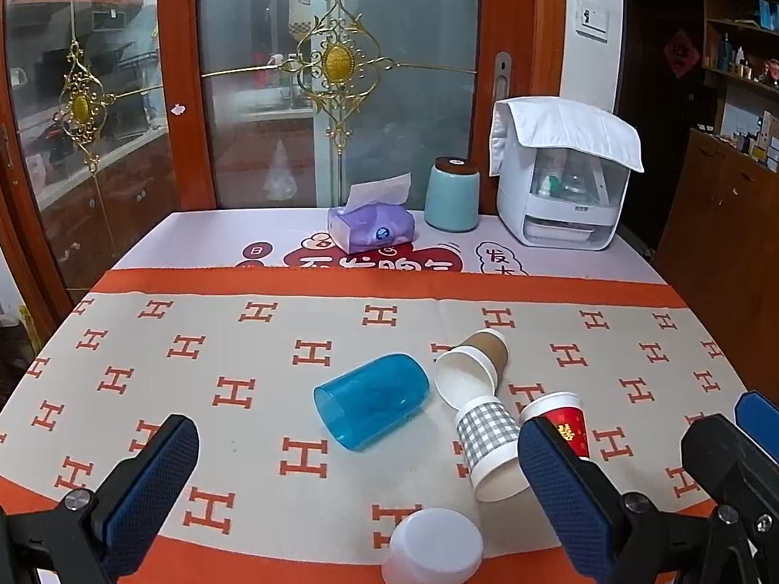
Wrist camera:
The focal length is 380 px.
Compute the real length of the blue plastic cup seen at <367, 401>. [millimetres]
I'd say 114mm.
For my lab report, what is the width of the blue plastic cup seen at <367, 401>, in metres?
My estimate is 0.071m.
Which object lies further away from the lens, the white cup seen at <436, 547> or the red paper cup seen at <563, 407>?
The farther one is the red paper cup.
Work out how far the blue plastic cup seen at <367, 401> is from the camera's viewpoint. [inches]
The camera is 13.4in from the blue plastic cup seen at <367, 401>.
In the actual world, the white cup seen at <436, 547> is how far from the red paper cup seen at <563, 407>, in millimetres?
~193mm
